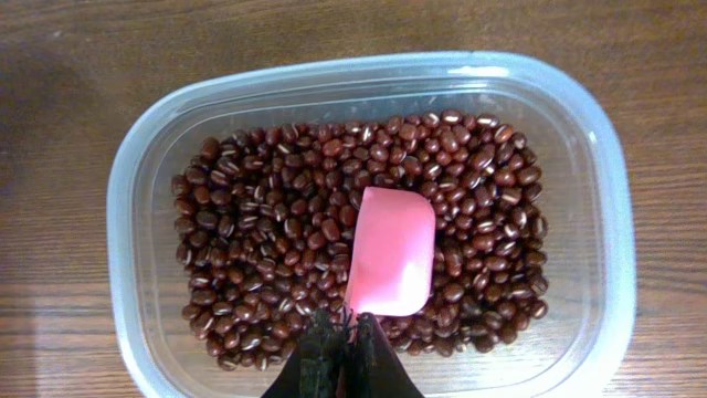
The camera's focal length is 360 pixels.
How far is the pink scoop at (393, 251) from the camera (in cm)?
11.6
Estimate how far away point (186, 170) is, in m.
0.132
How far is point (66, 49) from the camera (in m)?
0.198
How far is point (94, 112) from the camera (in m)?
0.196
